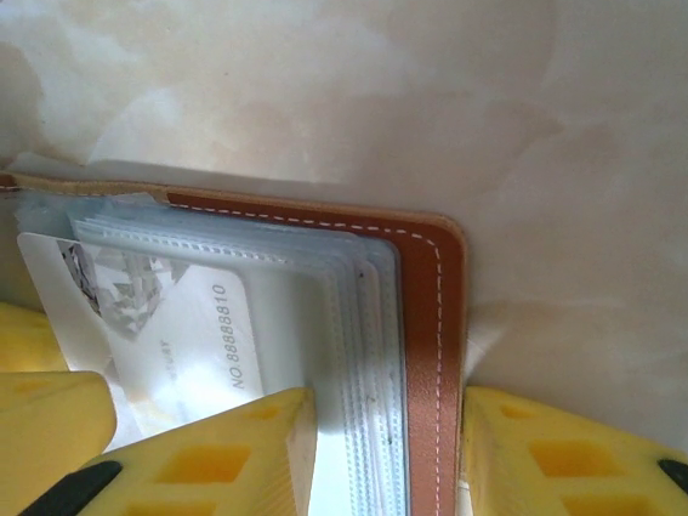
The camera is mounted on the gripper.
Query: Is the credit card seen at (181, 346) located at a straight-line distance greater than 0.03m from the gripper's fingertips?
1: Yes
2: No
Result: 1
Query: Moving the card holder seen at (427, 333) toward the credit card seen at (181, 346): is that a move to the left or to the right in this view?
1: right
2: left
Result: 2
